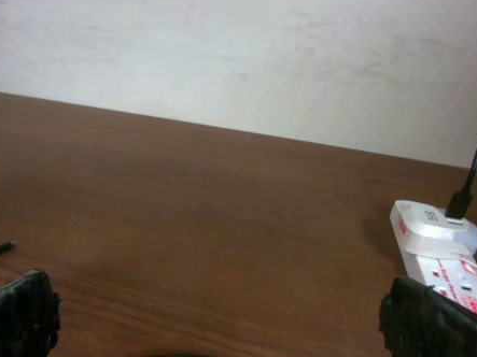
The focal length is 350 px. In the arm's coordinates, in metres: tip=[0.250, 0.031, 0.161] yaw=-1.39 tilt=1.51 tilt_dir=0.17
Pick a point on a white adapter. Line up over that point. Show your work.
White adapter: at (437, 240)
Going straight down, the gripper lands: below the picture
Error right in the picture: about 0.212 m
Error up in the picture: about 0.187 m
Picture right, in the arm's axes = (cos(yaw), sin(yaw)) = (cos(-1.39), sin(-1.39)) = (0.180, -0.984)
Picture up, in the arm's axes = (-sin(yaw), cos(yaw)) = (0.984, 0.180)
Move = error right * picture right + error up * picture up = 0.212 * (0.180, -0.984) + 0.187 * (0.984, 0.180) = (0.222, -0.175) m
Target = tip + move = (0.250, 0.031) + (0.222, -0.175) = (0.472, -0.144) m
Length of the move = sqrt(0.222^2 + (-0.175)^2) = 0.283 m
Lined up before the move (within 0.02 m)? 0.283 >= 0.02, so no
